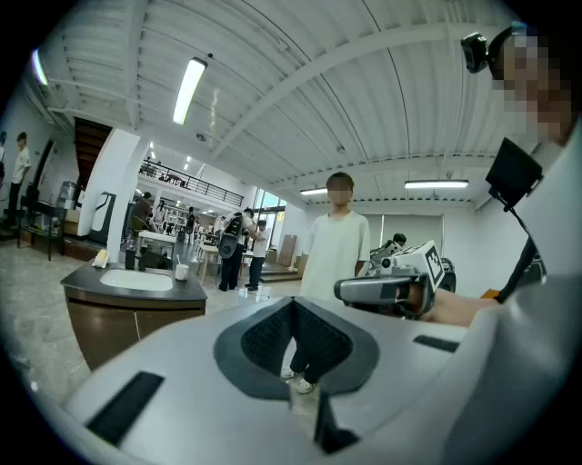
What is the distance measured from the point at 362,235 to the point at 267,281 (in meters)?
2.95

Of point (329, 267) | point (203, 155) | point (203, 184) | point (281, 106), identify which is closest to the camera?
point (329, 267)

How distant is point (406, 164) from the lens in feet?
5.16

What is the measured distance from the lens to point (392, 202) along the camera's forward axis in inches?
120.44

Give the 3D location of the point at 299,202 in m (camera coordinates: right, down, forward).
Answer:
(0.332, -0.978, 4.504)

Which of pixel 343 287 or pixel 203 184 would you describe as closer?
pixel 343 287

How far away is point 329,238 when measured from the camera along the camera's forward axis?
0.81 metres

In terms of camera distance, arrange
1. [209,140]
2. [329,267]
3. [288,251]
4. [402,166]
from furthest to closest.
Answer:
[288,251] > [209,140] > [402,166] > [329,267]

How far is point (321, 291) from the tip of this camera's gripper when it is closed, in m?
0.74

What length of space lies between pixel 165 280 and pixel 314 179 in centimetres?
284.6

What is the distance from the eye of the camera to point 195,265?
8.187 ft

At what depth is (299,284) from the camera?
3.60 m

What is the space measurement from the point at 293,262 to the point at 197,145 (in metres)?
4.27

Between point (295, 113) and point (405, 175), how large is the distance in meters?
2.19

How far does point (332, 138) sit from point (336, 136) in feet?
0.20

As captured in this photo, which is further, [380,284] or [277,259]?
[277,259]

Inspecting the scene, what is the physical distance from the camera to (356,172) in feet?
7.01

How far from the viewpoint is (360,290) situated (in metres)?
0.15

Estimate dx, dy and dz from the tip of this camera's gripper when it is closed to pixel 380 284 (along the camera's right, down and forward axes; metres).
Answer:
(0.101, 0.011, 0.032)

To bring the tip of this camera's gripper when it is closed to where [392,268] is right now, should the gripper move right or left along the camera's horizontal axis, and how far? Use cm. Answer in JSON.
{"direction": "right", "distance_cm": 15.7}

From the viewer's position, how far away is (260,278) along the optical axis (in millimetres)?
3204

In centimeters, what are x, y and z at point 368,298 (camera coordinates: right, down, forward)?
(9.5, 8.1, 14.2)

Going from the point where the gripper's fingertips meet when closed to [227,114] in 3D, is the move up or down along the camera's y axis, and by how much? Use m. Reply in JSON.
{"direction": "up", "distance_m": 1.678}

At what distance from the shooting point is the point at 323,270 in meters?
0.77

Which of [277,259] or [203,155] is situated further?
[277,259]

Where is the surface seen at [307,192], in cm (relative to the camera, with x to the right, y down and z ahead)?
(40.6, -88.1, 299.1)

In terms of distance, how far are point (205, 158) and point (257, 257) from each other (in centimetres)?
233.6
